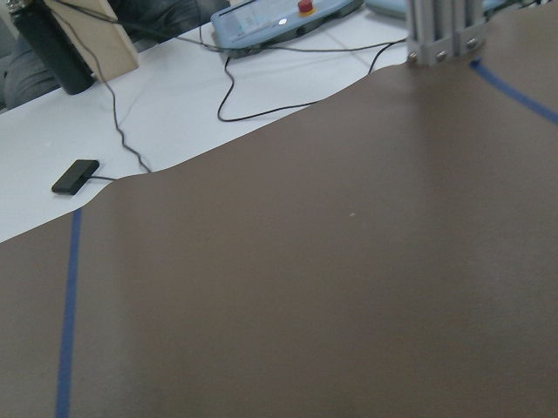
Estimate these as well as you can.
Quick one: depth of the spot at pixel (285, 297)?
Roughly 26.6 cm.
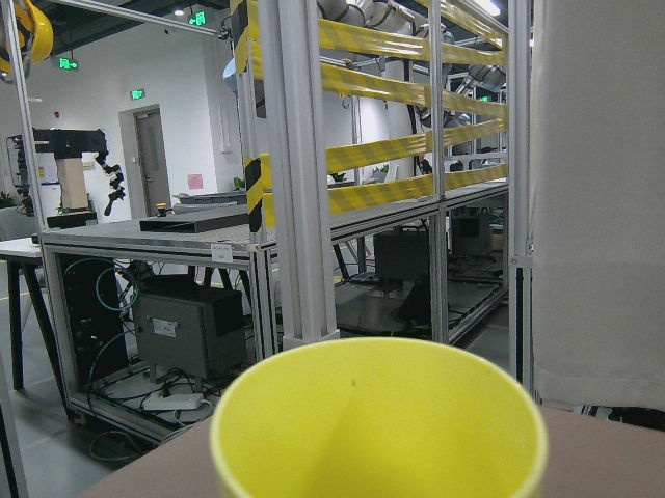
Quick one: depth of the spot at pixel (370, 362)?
Roughly 15.6 cm.
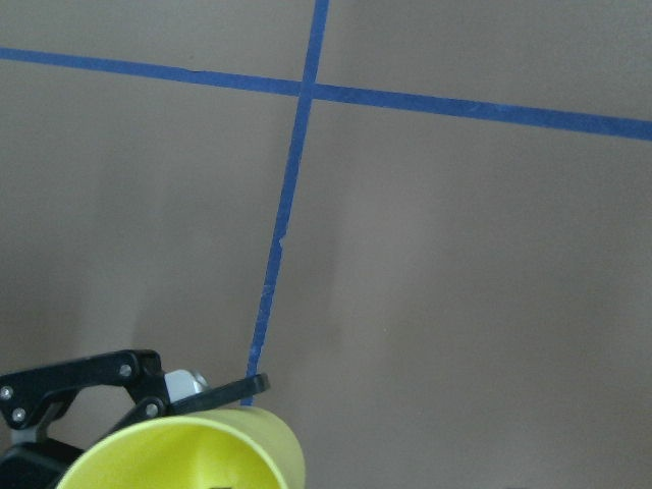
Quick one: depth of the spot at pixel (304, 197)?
Roughly 32.3 cm.
